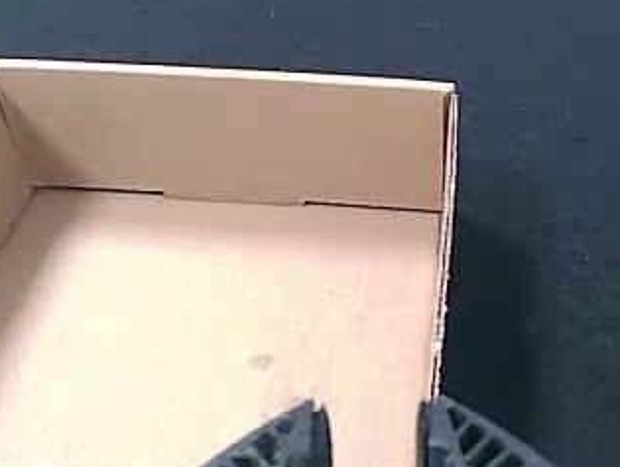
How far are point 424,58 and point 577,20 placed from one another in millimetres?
72

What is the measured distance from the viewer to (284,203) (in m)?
0.329

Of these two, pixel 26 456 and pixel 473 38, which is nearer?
pixel 26 456

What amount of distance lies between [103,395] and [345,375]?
73 mm

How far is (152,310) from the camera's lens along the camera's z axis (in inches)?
11.72

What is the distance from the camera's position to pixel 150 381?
27.7 centimetres

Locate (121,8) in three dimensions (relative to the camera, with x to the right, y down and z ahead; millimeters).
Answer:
(-84, -101, 420)

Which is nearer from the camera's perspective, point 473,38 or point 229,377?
point 229,377

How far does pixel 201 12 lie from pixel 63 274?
0.156 m

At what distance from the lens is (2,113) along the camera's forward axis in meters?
0.327

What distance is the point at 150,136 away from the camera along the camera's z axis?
321 millimetres

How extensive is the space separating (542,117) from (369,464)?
0.571ft

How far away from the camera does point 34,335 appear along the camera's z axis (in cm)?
29.4

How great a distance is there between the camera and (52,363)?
286 millimetres

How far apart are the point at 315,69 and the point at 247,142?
0.078 metres

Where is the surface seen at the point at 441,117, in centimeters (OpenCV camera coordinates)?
(4.3, -3.8, 28.8)

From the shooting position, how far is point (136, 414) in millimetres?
268

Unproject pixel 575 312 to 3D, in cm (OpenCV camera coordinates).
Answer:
(8.3, 2.5, 27.2)

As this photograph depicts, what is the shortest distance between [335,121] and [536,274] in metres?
0.084

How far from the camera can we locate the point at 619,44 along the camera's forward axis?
37.2 cm

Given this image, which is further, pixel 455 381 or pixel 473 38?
pixel 473 38
